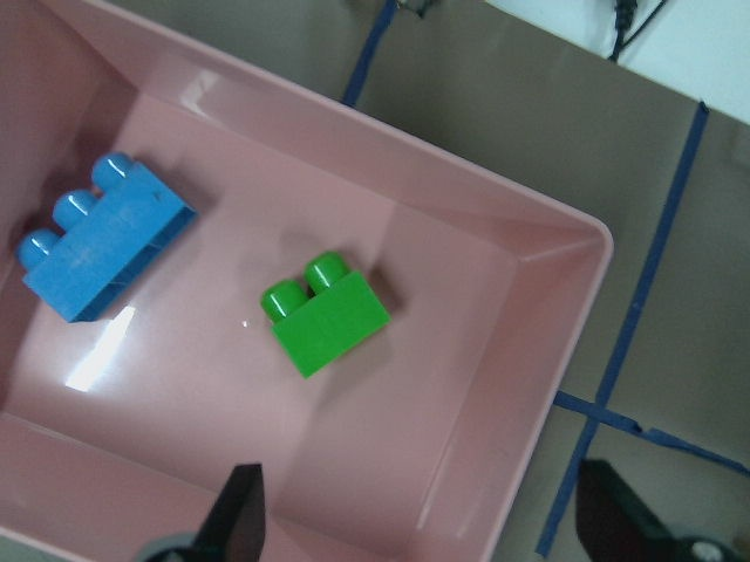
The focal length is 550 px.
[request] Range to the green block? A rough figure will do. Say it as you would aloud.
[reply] Thirty-two centimetres.
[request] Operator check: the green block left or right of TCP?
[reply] Left.
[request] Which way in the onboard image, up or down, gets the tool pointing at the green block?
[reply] Up.
